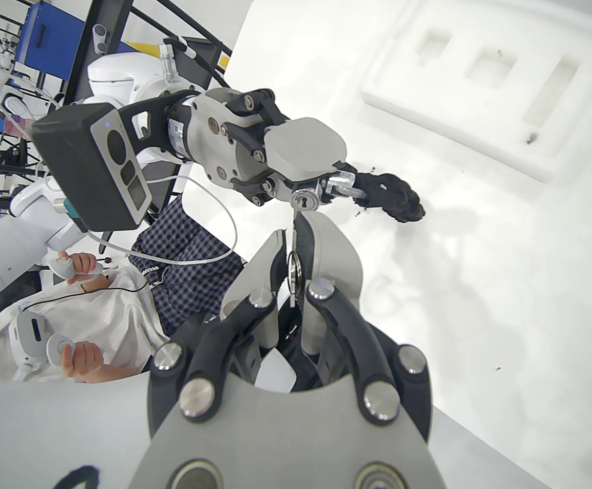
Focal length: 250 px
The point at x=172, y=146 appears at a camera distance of 21.7 cm.
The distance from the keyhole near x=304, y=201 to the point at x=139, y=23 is 288.4 cm.
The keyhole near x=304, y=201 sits 14.9 cm from the camera.
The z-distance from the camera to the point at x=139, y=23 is 188.3 cm.
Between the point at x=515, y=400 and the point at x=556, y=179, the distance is 31.4 cm.
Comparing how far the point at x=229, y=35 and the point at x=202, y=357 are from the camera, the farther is the point at x=229, y=35.
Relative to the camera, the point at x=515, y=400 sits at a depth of 32.7 cm.
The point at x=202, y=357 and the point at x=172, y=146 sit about 21.1 cm from each other.
